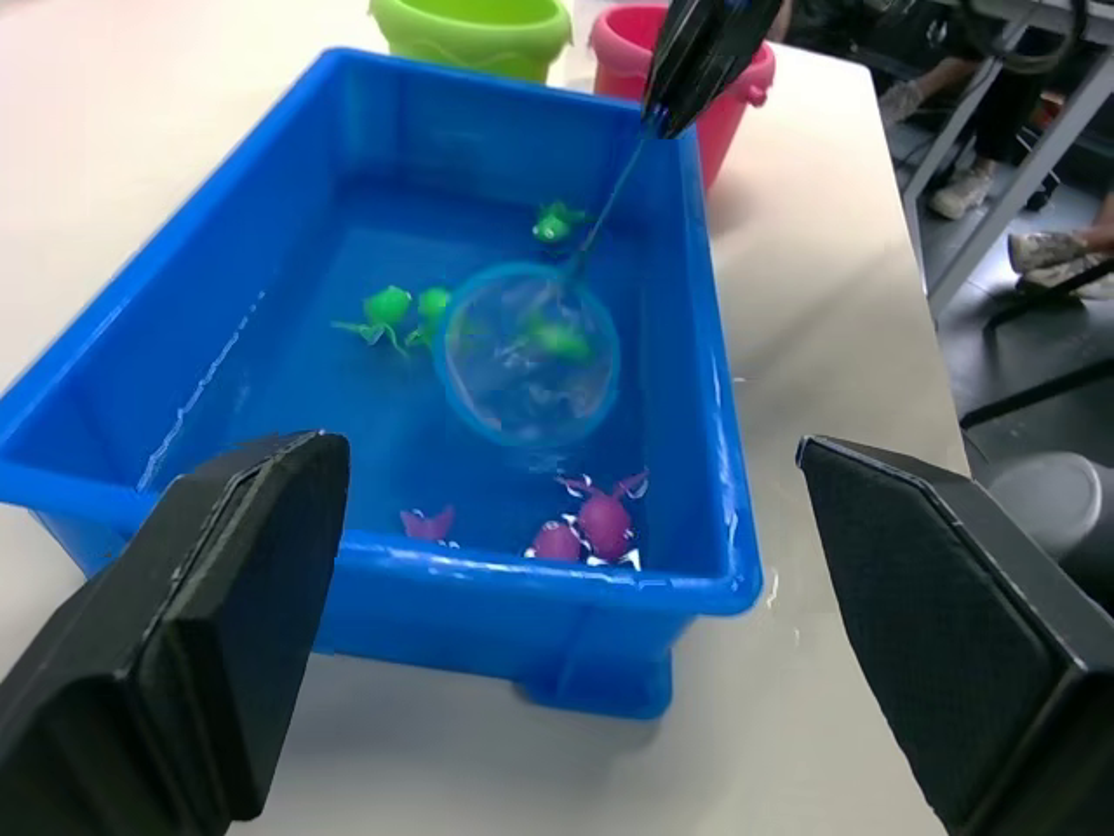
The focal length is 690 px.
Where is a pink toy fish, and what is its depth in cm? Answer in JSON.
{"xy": [423, 523], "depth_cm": 23.3}
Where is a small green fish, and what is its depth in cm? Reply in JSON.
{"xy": [554, 225], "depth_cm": 35.9}
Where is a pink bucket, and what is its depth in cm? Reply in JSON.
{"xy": [617, 77], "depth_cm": 38.5}
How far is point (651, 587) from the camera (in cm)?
16.0
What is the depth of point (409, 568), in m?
0.154
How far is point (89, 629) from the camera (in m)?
0.056
